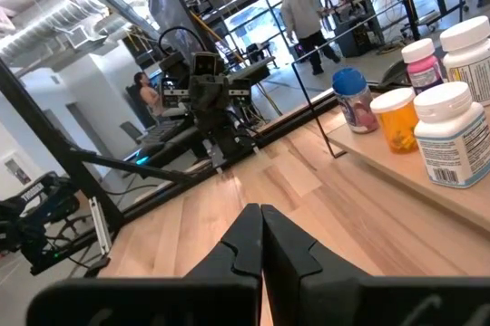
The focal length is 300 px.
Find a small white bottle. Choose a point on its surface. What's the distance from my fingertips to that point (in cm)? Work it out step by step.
Where the fingertips would meet: at (262, 215), depth: about 10.9 cm
Small white bottle: at (451, 130), depth: about 23.7 cm
Ahead = object depth - fingertip depth = 23.7 - 10.9 = 12.8 cm
Right of the fingertips: about 16.6 cm
Down from the fingertips: about -4.6 cm
Distance = sqrt(ahead^2 + right^2 + down^2) = sqrt(12.8^2 + 16.6^2 + (-4.6)^2) = 21.5 cm
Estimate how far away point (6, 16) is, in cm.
371.6
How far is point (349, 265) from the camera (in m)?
0.063
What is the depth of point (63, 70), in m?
4.450
